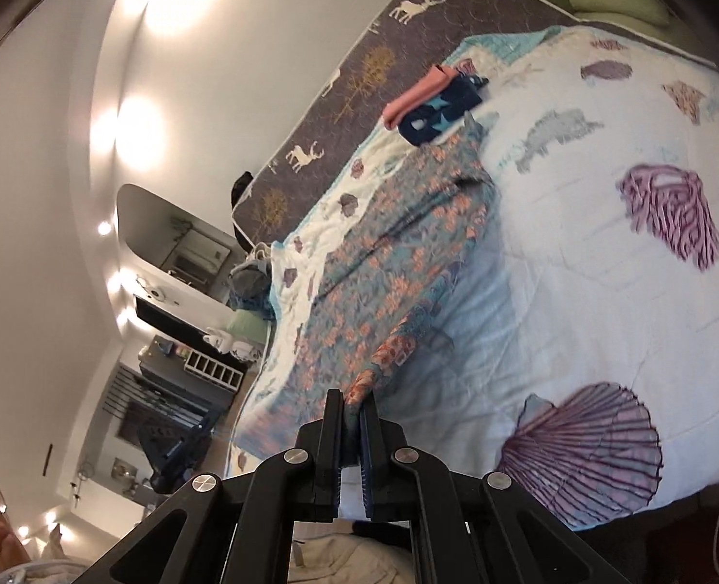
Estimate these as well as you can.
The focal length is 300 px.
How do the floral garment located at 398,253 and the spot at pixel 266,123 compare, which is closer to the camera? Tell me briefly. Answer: Going with the floral garment located at 398,253.
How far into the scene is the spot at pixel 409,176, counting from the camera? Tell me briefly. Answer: 54.3 centimetres or so.
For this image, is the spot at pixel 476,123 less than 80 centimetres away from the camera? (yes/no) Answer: yes
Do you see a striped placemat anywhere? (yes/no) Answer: no
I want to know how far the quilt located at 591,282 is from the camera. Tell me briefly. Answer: About 14.5 centimetres from the camera.
